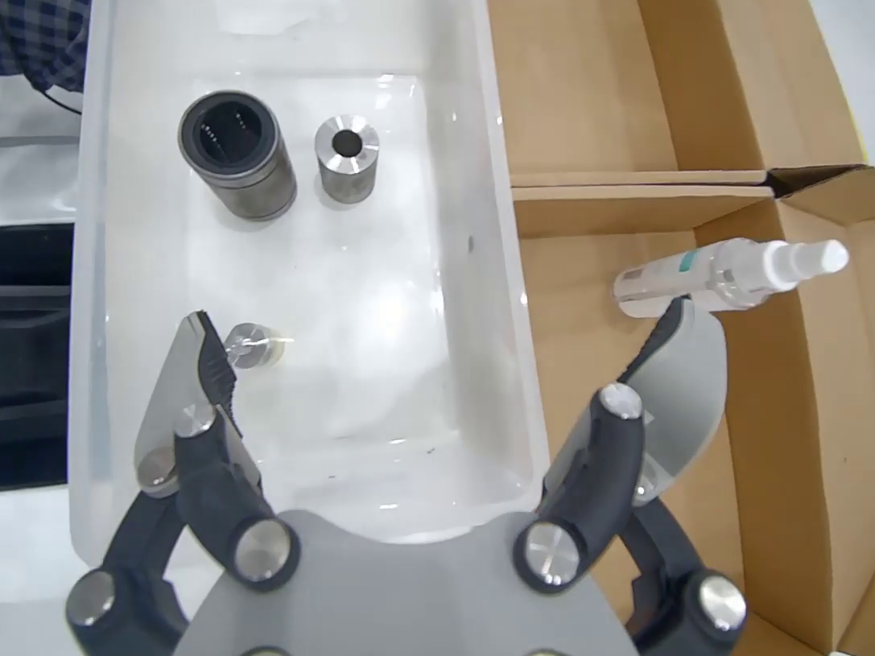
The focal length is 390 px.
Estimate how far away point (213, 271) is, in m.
0.254
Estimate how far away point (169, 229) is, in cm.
25.1
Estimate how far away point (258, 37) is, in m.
0.248
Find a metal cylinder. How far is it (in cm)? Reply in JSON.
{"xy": [232, 142], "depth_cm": 23.0}
